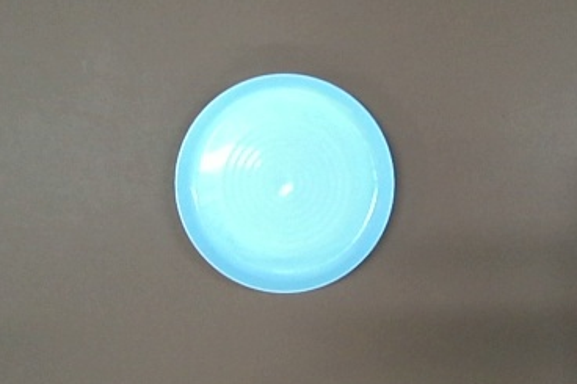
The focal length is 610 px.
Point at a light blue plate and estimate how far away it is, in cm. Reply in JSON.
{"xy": [284, 170], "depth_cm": 52.4}
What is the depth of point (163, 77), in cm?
52.3
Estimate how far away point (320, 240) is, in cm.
52.8
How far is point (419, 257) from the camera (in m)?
0.538
